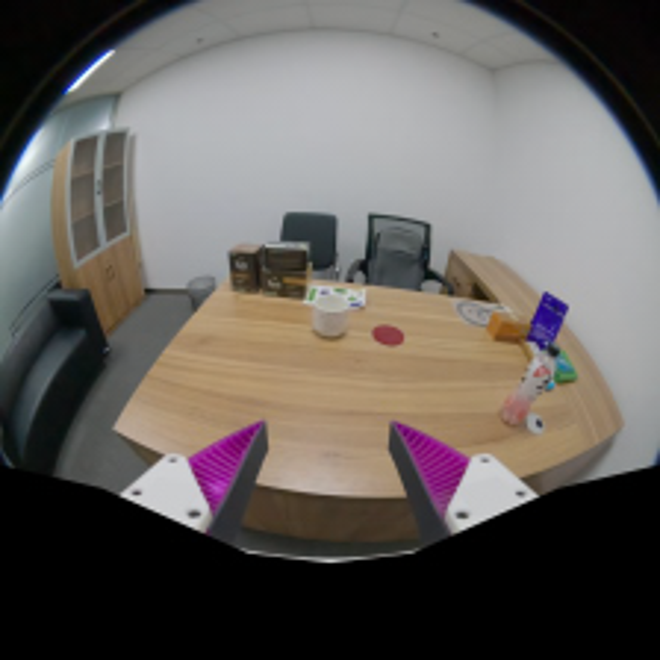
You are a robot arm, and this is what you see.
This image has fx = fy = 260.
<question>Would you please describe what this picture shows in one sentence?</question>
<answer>A two-fingered gripper with magenta ridged pads faces a wooden desk holding a white cup, a dark red disc, boxes and other small items, with two office chairs behind it, a glass-doored cabinet and a dark sofa to the left.</answer>
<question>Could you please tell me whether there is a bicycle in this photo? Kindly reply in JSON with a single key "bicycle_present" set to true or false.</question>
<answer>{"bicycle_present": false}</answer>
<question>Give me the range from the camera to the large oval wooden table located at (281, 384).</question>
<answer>20.9 in</answer>
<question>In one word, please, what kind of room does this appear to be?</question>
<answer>Office</answer>
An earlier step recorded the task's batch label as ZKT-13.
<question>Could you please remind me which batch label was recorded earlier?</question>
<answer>It was ZKT-13.</answer>
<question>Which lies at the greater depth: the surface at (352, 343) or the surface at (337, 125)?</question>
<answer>the surface at (337, 125)</answer>
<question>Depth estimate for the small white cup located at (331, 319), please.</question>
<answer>24.5 in</answer>
